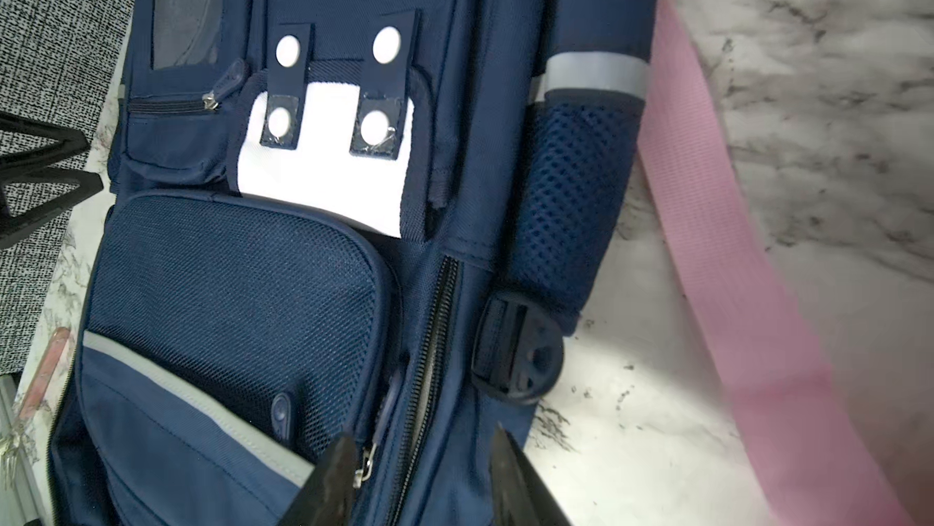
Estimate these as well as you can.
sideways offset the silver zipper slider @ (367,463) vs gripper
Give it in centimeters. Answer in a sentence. Seen from the wrist camera, the silver zipper slider @ (367,463) is offset from the fingertips by 2.2cm left.
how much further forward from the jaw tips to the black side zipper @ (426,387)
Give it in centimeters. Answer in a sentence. Along the gripper's pointing direction, the black side zipper @ (426,387) lies ahead of the fingertips by 3.0cm.
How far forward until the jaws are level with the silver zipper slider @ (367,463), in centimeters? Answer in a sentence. For the fingertips to be even with the silver zipper slider @ (367,463), the arm must advance 2.2cm.
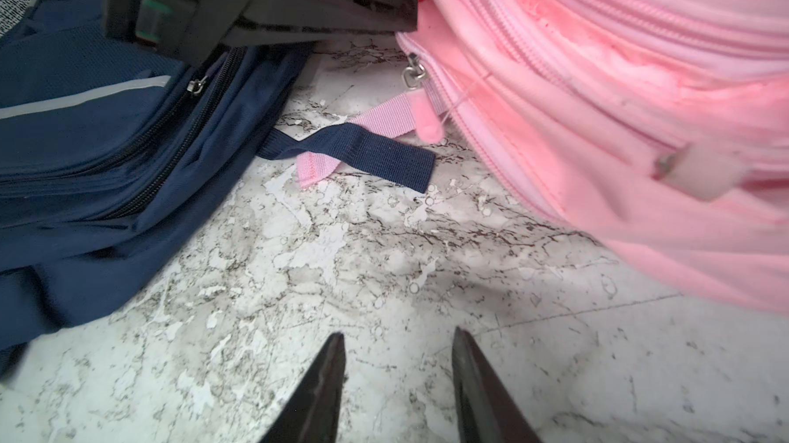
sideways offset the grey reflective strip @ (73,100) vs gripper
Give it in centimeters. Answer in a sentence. Seen from the wrist camera, the grey reflective strip @ (73,100) is offset from the fingertips by 23.6cm left.
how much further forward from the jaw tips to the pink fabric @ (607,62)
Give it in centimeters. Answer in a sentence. Along the gripper's pointing direction, the pink fabric @ (607,62) lies ahead of the fingertips by 4.9cm.
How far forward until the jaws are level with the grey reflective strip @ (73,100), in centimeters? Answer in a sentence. For the fingertips to be even with the grey reflective strip @ (73,100), the arm must advance 14.9cm.
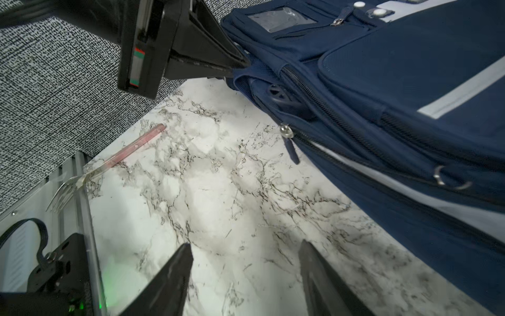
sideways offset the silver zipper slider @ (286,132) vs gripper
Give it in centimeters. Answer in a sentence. Seen from the wrist camera, the silver zipper slider @ (286,132) is offset from the fingertips by 3.0cm right.
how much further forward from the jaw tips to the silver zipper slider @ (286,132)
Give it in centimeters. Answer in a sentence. Along the gripper's pointing direction, the silver zipper slider @ (286,132) lies ahead of the fingertips by 7.3cm.
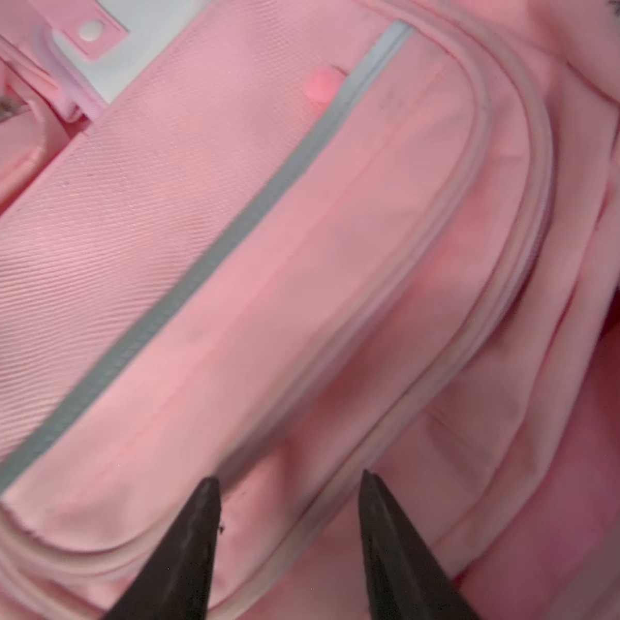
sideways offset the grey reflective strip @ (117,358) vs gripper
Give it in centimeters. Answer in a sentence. Seen from the wrist camera, the grey reflective strip is offset from the fingertips by 5.4cm left.
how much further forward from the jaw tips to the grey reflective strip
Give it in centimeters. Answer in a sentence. Along the gripper's pointing direction, the grey reflective strip lies ahead of the fingertips by 2.5cm.
